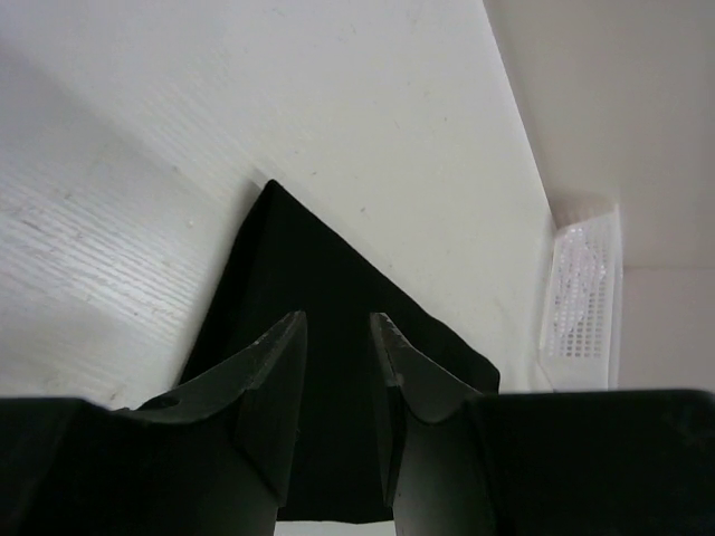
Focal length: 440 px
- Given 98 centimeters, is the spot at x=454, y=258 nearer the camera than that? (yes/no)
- Yes.
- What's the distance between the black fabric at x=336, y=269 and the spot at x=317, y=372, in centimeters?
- 6.6 centimeters.
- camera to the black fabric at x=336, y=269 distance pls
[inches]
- 11.1 inches.
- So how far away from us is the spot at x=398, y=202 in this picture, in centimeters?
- 34.7 centimeters.
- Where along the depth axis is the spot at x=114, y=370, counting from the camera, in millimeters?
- 171 millimeters.
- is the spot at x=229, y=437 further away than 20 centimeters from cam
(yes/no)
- No.
